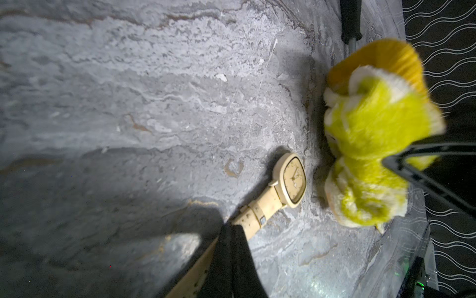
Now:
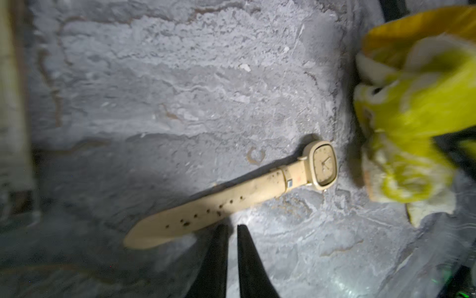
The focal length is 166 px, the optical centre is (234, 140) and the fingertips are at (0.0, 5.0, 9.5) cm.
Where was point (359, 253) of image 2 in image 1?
[334, 257]
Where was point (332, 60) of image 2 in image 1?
[303, 74]
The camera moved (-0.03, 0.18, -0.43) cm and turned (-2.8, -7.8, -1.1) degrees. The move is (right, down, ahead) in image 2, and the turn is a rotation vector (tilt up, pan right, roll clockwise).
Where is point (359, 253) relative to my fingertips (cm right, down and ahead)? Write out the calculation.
Same point in image 1: (334, 257)
Lens distortion: small
Without the rotation = (334, 257) rotated by (2.8, 7.8, 1.1) degrees = (361, 258)
Disparity in y = 258 − 253 = 5 px, too small to triangulate
Depth by eye ≈ 16.7 cm
Right of the camera ≈ 12.5 cm
Down from the camera ≈ 10.6 cm
From the fingertips = (right, down, depth) − fingertips = (12.5, 10.6, 16.7) − (0.0, 5.0, 9.5) = (12.5, 5.6, 7.2) cm
Is that point where the fingertips would close? no
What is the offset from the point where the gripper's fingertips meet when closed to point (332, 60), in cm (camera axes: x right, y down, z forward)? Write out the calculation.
Same point in image 1: (303, 74)
Lens distortion: small
Without the rotation = (303, 74) rotated by (2.8, 7.8, 1.1) degrees = (335, 61)
Disparity in x = 335 − 332 = 3 px, too small to triangulate
Depth by eye ≈ 15.4 cm
Right of the camera ≈ 9.1 cm
Down from the camera ≈ -6.9 cm
From the fingertips = (right, down, depth) − fingertips = (9.1, -6.9, 15.4) − (0.0, 5.0, 9.5) = (9.1, -11.9, 5.9) cm
Is that point where the fingertips would close? no
